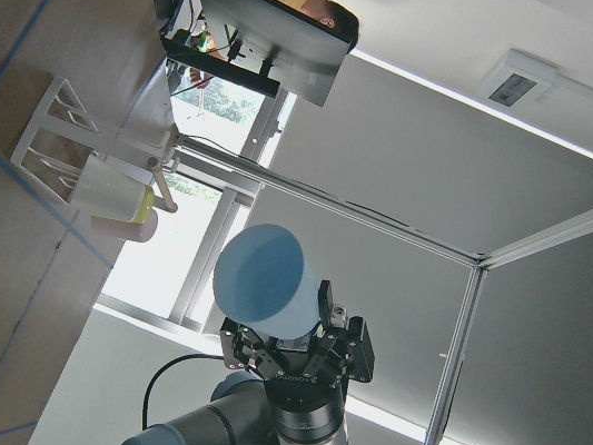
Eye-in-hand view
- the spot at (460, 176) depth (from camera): 283 cm
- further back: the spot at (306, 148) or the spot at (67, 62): the spot at (306, 148)
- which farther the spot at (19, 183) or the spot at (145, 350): the spot at (145, 350)
